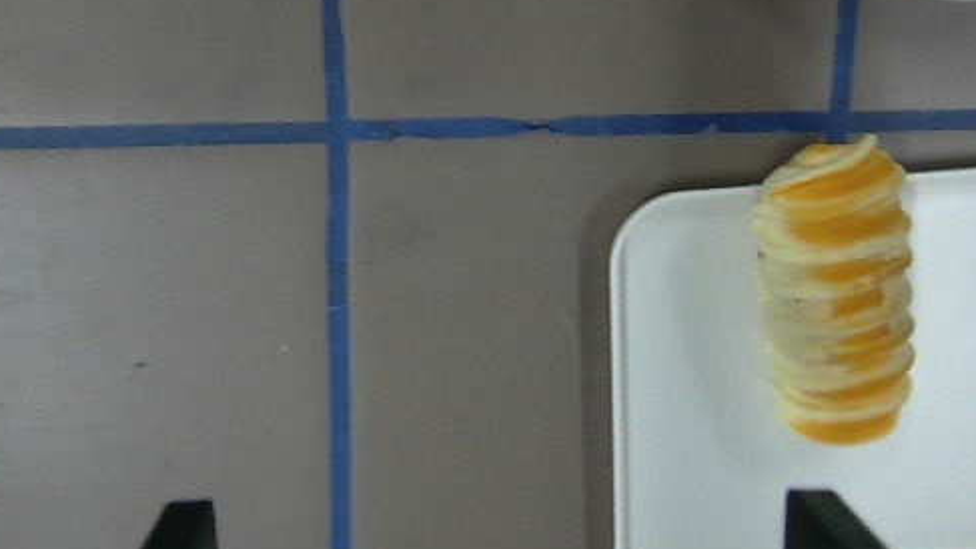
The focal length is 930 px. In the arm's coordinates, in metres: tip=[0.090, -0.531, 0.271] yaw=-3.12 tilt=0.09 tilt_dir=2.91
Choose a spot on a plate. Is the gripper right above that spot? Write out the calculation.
Plate: pixel (962, 487)
Spot straight below the gripper: (400, 224)
Error right in the picture ≈ 0.291 m
Error up in the picture ≈ -0.152 m
Picture right, in the arm's axes = (cos(yaw), sin(yaw)) = (cos(-3.12), sin(-3.12)) = (-1.000, -0.022)
Picture up, in the arm's axes = (-sin(yaw), cos(yaw)) = (0.022, -1.000)
Move = error right × picture right + error up × picture up = 0.291 × (-1.000, -0.022) + (-0.152) × (0.022, -1.000) = (-0.294, 0.146) m
Goal = tip + move = (0.090, -0.531) + (-0.294, 0.146) = (-0.204, -0.385) m
Length of the move = √((-0.294)² + 0.146²) = 0.328 m
Lined up (within 0.02 m)? 0.328 ≥ 0.02, so no
